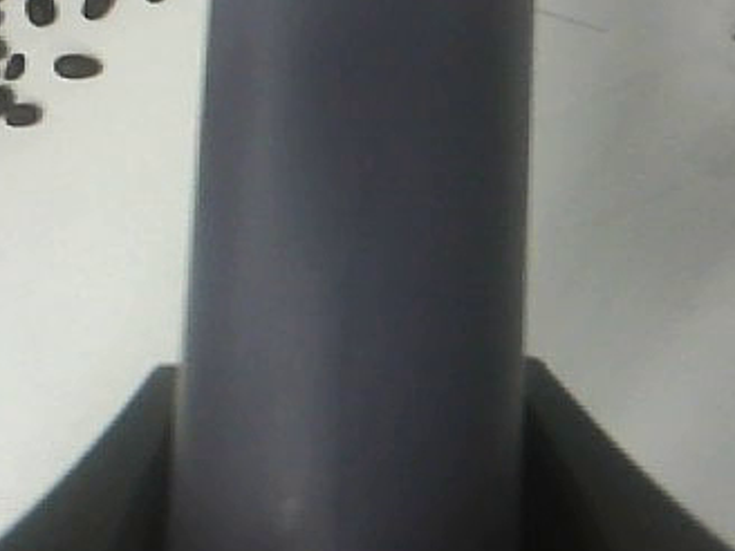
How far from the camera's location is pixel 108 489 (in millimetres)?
91

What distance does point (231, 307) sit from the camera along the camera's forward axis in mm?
87

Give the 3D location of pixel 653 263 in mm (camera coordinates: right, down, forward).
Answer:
(78, -4, 311)

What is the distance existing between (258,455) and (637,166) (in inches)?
9.53

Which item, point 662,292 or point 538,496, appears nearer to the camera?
point 538,496

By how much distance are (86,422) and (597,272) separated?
0.488ft

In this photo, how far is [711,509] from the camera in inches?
12.40

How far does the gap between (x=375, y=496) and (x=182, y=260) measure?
24.0 cm

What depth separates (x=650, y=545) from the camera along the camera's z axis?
0.279 ft

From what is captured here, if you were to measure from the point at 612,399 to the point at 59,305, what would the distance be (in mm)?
156

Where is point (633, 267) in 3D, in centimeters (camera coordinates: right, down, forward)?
(7.3, -0.2, 31.1)

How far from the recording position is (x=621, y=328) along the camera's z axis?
312 millimetres

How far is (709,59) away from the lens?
0.306m

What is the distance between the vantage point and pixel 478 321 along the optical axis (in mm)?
87

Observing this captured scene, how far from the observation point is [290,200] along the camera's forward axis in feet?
0.277

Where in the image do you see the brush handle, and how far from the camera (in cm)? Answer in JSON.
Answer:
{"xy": [373, 99], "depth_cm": 8.4}

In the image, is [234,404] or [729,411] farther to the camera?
[729,411]
